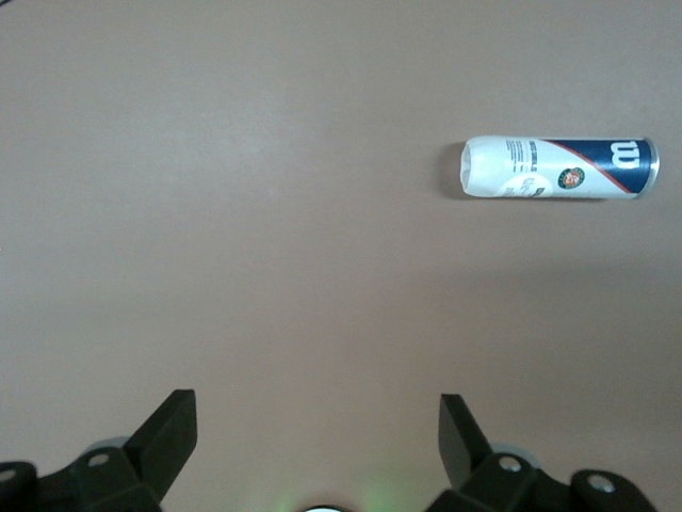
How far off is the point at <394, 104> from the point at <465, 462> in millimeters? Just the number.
508
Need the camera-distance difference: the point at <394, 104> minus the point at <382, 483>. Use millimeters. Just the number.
-125
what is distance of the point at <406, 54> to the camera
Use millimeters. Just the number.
535
